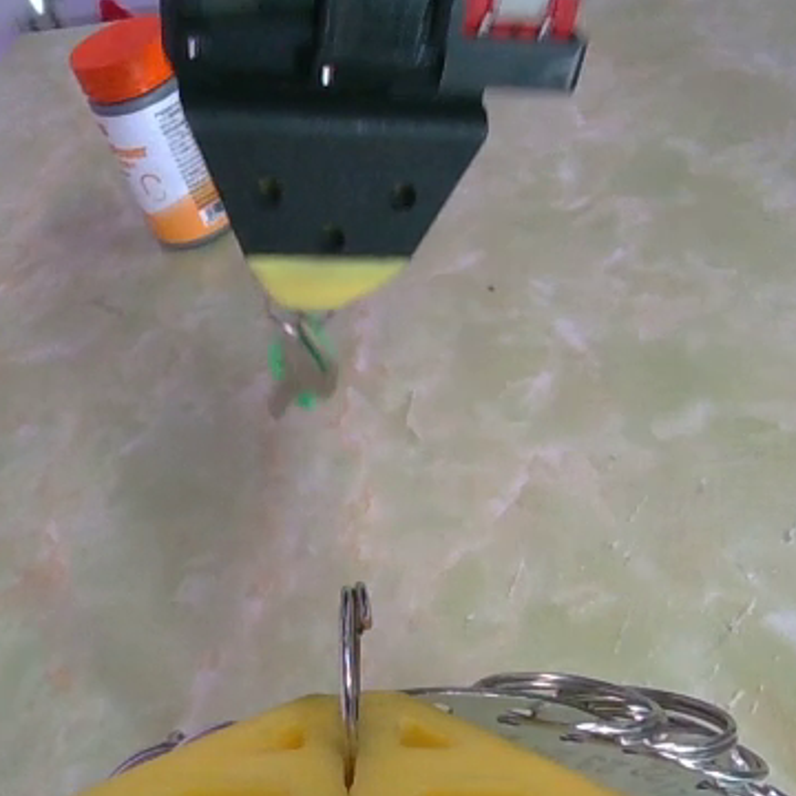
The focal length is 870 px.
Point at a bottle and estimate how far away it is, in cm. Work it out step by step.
Position in the image: (124, 74)
Opposite edges: (108, 23), (185, 247)
Size in the image = √((185 - 108)² + (247 - 23)²) = 237 px
Actual size ≈ 11.6 cm
Depth = focal length · actual size / size in the image = 870 · 11.6 / 237 = 42.6 cm
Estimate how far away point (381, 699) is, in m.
0.088
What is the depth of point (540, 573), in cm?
29.1
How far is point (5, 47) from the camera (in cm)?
78.5
